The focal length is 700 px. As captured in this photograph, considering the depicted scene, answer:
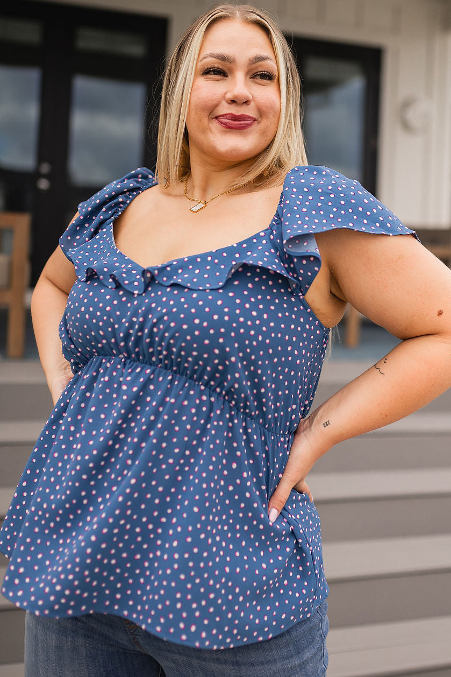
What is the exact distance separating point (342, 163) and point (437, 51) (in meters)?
1.53

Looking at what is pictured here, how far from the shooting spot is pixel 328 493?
2317 mm

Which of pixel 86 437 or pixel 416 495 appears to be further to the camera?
pixel 416 495

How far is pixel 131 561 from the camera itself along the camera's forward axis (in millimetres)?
832

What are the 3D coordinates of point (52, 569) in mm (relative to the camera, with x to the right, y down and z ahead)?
(-207, 277, 841)

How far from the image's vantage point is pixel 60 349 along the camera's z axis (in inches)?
46.5

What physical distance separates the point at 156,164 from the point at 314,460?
58cm

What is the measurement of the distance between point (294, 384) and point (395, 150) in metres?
6.73

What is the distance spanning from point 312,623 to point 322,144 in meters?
6.66

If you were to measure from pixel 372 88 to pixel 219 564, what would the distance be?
7.06 m

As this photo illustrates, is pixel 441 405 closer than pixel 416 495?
No

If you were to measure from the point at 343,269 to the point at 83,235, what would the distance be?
16.9 inches

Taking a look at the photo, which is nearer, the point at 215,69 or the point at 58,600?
the point at 58,600

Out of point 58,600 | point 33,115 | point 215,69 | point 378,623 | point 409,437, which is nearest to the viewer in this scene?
point 58,600

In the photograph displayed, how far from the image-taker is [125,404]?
0.86 metres

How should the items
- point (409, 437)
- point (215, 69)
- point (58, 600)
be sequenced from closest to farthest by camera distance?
point (58, 600) < point (215, 69) < point (409, 437)

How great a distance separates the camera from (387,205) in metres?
7.34

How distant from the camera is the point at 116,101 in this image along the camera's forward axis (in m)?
6.43

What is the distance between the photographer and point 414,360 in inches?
34.4

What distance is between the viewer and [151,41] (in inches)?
254

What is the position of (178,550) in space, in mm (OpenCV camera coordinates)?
(-55, 246, 810)

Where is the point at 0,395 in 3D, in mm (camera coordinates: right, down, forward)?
(-818, 208, 2551)

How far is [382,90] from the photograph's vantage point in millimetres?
7098
